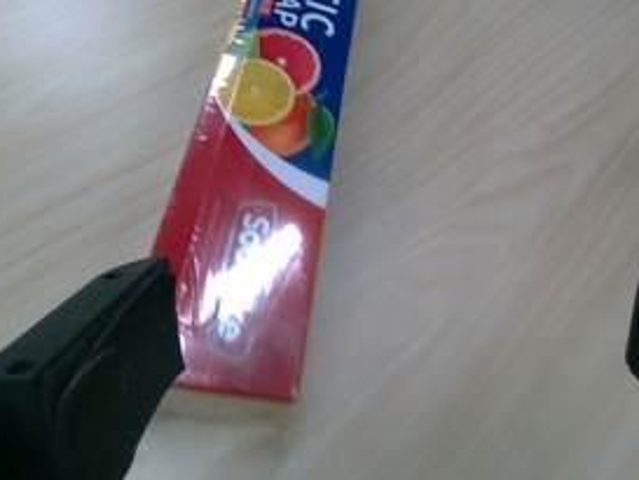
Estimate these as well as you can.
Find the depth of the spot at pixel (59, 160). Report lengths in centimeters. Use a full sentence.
The spot at pixel (59, 160) has a depth from the camera of 22.7 centimeters.
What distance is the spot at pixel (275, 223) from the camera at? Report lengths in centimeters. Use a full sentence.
Measured from the camera, the spot at pixel (275, 223) is 16.7 centimeters away.
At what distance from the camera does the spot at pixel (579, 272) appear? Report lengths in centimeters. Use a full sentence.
In camera coordinates, the spot at pixel (579, 272) has a depth of 23.3 centimeters.
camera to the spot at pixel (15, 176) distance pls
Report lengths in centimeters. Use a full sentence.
The spot at pixel (15, 176) has a depth from the camera of 22.1 centimeters.
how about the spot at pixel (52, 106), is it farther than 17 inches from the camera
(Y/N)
N
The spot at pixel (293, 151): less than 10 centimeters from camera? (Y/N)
N
